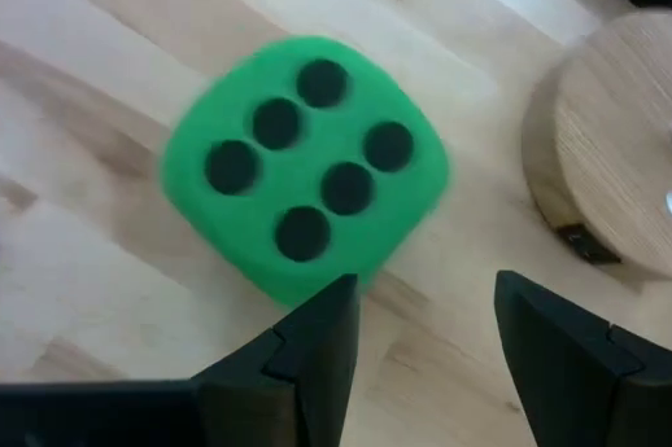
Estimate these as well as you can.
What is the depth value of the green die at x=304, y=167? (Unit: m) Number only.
0.128
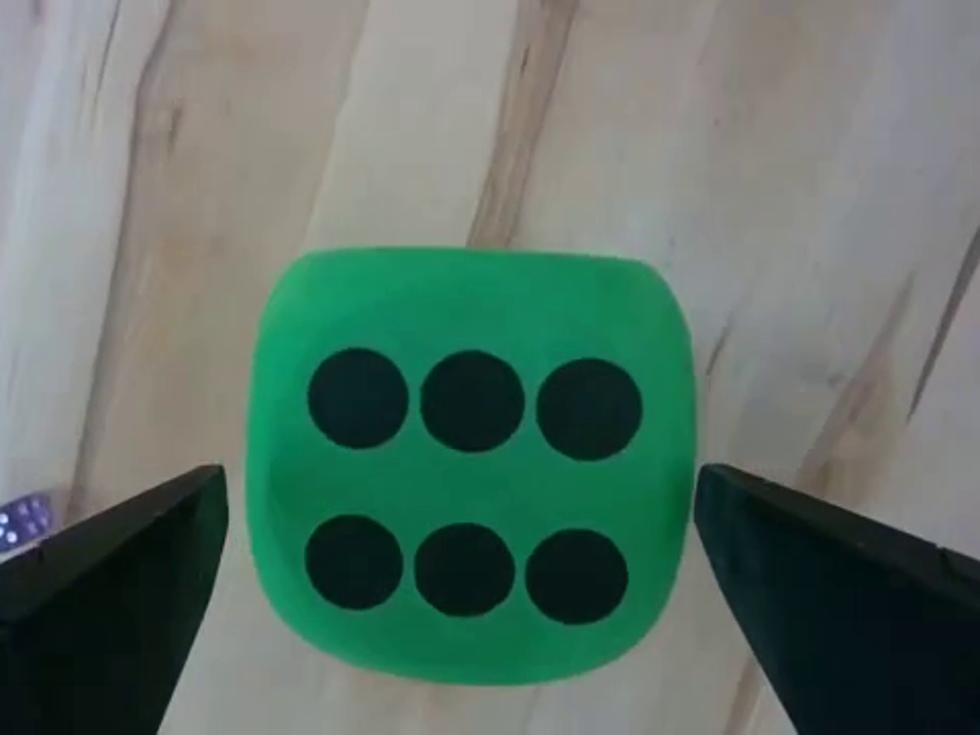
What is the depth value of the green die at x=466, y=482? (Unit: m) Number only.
0.110
